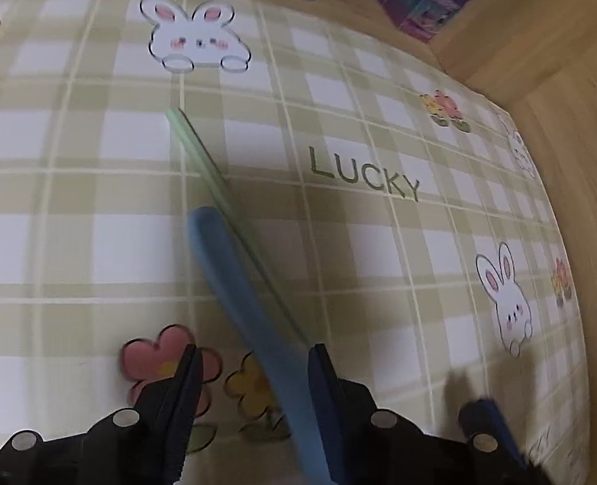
(1) Distance of the blue spoon at (250,316) from the lens?
Solution: ~0.140 metres
(2) As seen in the photo, which lies farther from the camera: the thin green utensil at (210,174) or the checked bunny tablecloth at (28,202)?
Solution: the thin green utensil
(3) Which of the spot at (1,260) and the spot at (482,248) is at the greater distance from the camera?
Solution: the spot at (482,248)
(4) Is the spot at (422,263) nearer to the point the photo was taken from than the spot at (70,278)? Reply YES or NO.
Solution: NO
(5) What is the distance between the camera and the spot at (346,353)?
Solution: ~0.167 metres
(6) From this vantage point, how far off is the spot at (113,17)?
Solution: ~0.180 metres
(7) the camera and the spot at (61,414) less than 0.18 metres apart? Reply YES or NO.
Solution: YES
